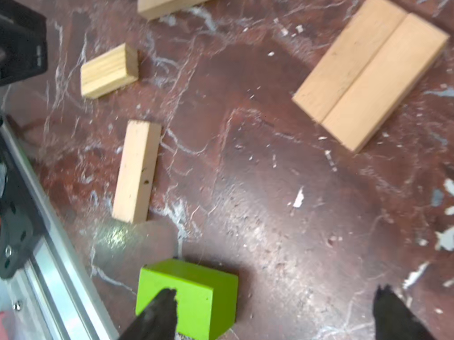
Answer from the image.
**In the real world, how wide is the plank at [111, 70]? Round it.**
about 0.03 meters

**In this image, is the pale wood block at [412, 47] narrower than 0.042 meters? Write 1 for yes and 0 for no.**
1

